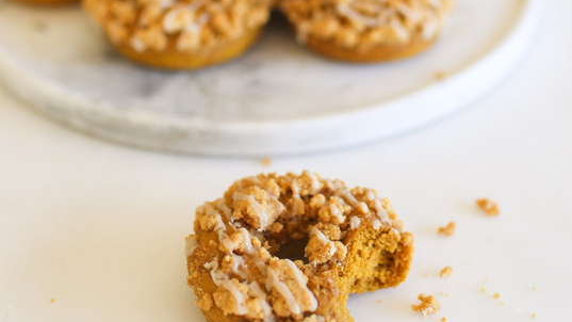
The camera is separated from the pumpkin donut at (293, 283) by 19.4 inches.
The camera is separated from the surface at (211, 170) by 22.2 inches.
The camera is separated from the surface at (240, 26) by 23.2 inches.
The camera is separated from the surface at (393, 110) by 22.7 inches.
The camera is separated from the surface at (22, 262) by 20.6 inches.
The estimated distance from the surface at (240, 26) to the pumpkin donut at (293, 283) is 5.3 inches.
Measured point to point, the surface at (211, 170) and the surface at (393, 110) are 3.1 inches apart.
